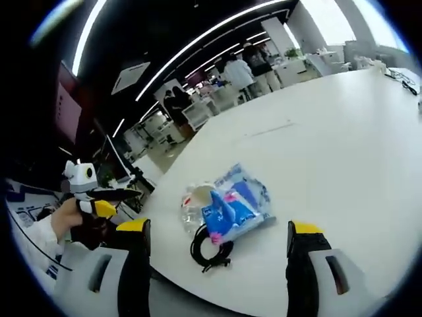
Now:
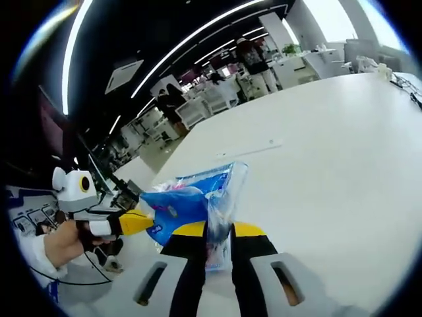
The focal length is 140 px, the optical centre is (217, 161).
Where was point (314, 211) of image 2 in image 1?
[337, 158]
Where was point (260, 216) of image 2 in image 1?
[294, 169]
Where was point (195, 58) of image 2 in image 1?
[199, 62]
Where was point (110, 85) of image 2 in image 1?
[117, 86]
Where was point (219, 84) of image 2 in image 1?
[225, 87]
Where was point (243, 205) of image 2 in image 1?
[276, 165]
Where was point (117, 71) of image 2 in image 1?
[124, 72]
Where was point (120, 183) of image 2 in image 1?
[136, 171]
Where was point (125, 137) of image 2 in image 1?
[128, 141]
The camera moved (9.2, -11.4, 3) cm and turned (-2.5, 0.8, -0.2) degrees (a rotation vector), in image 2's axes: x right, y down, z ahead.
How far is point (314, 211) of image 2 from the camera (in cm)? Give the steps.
Same point in image 1: (337, 158)
Lens distortion: too large to triangulate
Depth by eye ≈ 21.7 cm
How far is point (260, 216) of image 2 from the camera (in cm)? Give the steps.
Same point in image 1: (294, 169)
Lens distortion: too large to triangulate
Depth by eye ≈ 28.5 cm
